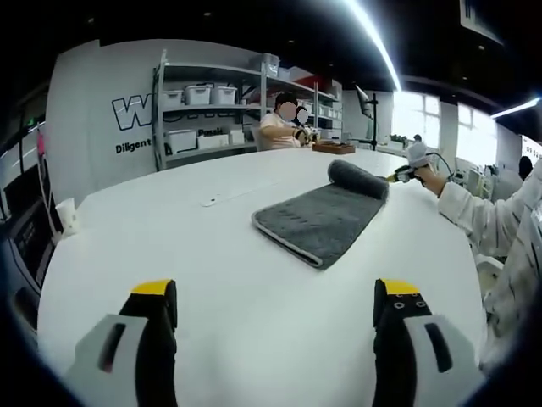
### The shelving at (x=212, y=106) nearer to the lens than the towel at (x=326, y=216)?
no

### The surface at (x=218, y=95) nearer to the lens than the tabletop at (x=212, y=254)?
no

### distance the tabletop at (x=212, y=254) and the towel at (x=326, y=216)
21.6 centimetres

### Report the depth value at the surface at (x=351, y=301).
16.4 centimetres

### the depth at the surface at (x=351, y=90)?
495.8 centimetres

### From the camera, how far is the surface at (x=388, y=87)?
415.1 centimetres

